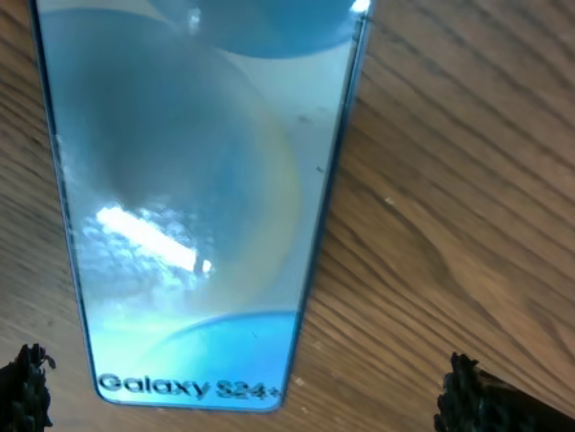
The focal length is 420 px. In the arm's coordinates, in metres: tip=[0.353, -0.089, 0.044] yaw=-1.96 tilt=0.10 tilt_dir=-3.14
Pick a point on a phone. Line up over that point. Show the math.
Phone: pixel (201, 86)
Where the gripper would land: (241, 271)
Error right in the picture ≈ -0.010 m
Error up in the picture ≈ 0.056 m
Picture right, in the arm's axes = (cos(yaw), sin(yaw)) = (cos(-1.96), sin(-1.96)) = (-0.379, -0.925)
Picture up, in the arm's axes = (-sin(yaw), cos(yaw)) = (0.925, -0.379)
Move = error right × picture right + error up × picture up = -0.010 × (-0.379, -0.925) + 0.056 × (0.925, -0.379) = (0.056, -0.012) m
Goal = tip + move = (0.353, -0.089) + (0.056, -0.012) = (0.409, -0.101) m
Length of the move = √(0.056² + (-0.012)²) = 0.057 m
Lined up to begin with (within 0.02 m)? 0.057 ≥ 0.02, so no
